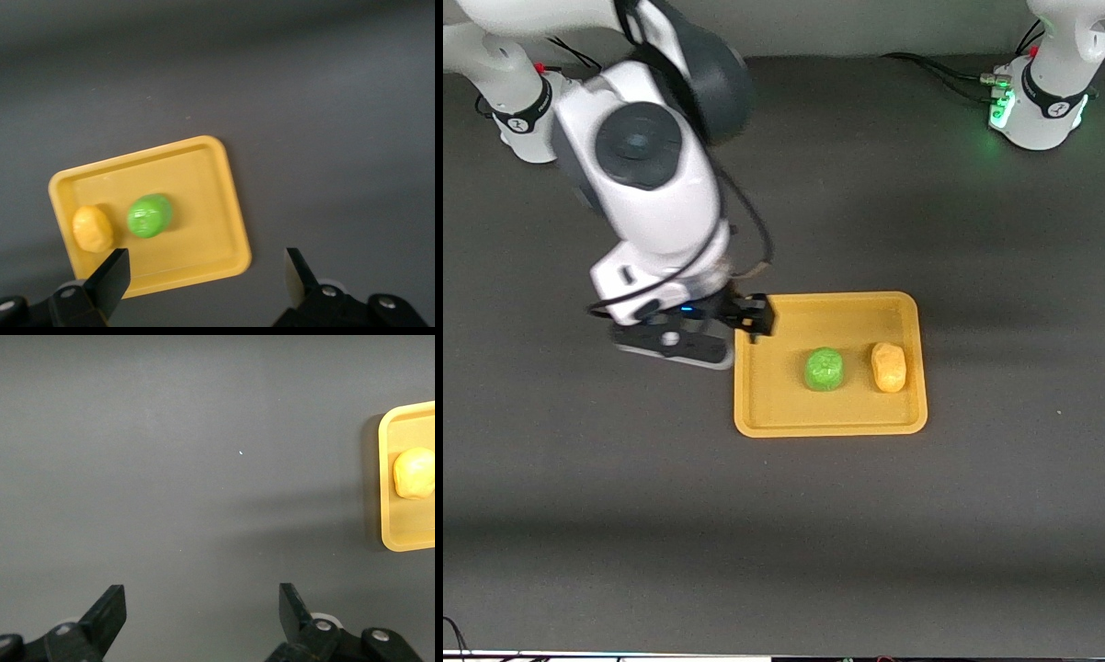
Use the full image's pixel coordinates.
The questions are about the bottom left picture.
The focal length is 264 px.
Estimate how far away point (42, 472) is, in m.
0.499
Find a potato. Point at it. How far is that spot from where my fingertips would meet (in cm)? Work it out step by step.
Where the fingertips would meet: pixel (203, 601), depth ~ 16.4 cm
Potato: pixel (414, 473), depth ~ 44.5 cm
Ahead = object depth - fingertip depth = 44.5 - 16.4 = 28.1 cm
Right of the fingertips ~ 34.3 cm
Down from the fingertips ~ -11.0 cm
Total distance = sqrt(ahead**2 + right**2 + down**2) = sqrt(28.1**2 + 34.3**2 + (-11.0)**2) = 45.7 cm
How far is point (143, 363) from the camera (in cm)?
45.7
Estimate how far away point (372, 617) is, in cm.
54.8
